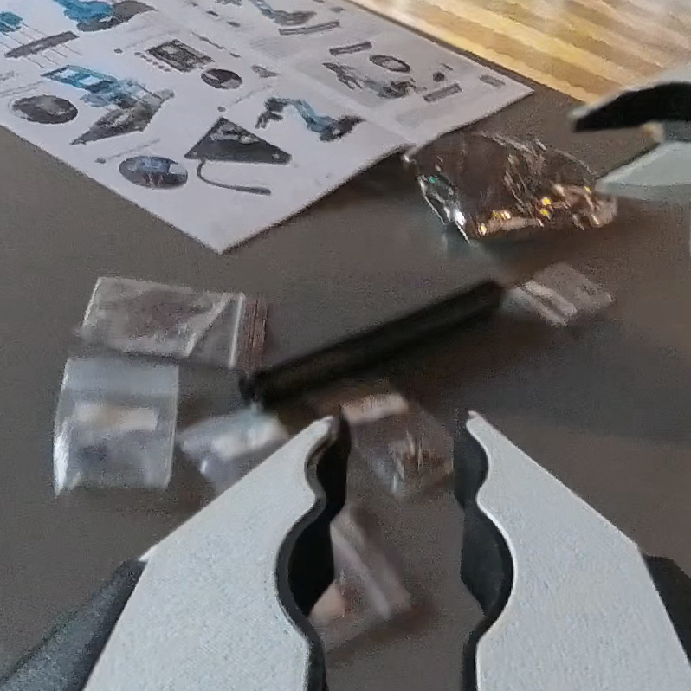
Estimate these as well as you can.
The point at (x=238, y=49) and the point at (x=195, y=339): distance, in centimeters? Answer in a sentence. In the real scene, the point at (x=238, y=49) and the point at (x=195, y=339) are separated by 32.0cm, point to point.
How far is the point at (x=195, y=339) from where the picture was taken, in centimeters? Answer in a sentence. The camera is separated from the point at (x=195, y=339) by 31.1cm.
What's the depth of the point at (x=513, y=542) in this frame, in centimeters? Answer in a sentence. The estimated depth of the point at (x=513, y=542) from the camera is 9.2cm.
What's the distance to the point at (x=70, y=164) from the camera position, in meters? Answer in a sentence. From the lens, the point at (x=70, y=164) is about 0.408m away.
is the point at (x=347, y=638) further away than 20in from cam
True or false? false
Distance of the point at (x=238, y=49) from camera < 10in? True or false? false
